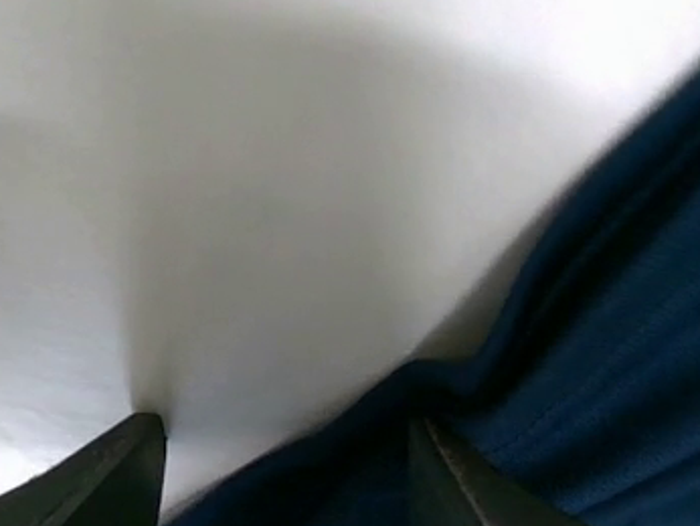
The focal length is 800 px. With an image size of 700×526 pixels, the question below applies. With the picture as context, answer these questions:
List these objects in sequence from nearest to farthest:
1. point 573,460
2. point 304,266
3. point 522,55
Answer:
point 522,55
point 304,266
point 573,460

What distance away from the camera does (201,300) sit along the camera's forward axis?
12.1 centimetres

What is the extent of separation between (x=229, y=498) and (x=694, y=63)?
0.366ft

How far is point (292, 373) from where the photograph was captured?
0.439 feet

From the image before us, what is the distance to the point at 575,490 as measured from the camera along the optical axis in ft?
0.47

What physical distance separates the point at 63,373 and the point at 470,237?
0.07 m

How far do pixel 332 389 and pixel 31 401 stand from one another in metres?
0.05

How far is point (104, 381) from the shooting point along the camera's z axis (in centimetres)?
13.3

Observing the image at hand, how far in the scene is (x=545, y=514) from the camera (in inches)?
3.66

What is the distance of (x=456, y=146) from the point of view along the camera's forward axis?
0.10 metres

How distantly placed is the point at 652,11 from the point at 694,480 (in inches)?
3.65

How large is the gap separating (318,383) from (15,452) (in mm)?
61

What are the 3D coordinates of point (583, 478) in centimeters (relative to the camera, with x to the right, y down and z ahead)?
(4.3, 3.9, 14.3)

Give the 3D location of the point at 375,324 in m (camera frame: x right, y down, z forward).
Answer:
(0.004, 0.010, 0.127)

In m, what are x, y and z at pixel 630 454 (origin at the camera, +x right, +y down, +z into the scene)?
(0.049, 0.034, 0.140)

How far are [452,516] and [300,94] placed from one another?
0.05 metres

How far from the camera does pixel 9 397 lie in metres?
0.13

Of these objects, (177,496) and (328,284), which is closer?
(328,284)

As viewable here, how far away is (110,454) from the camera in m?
0.11

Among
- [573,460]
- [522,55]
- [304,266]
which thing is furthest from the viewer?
[573,460]

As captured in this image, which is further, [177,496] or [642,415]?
[177,496]

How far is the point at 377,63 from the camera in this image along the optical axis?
3.78 inches

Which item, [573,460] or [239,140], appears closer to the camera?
[239,140]
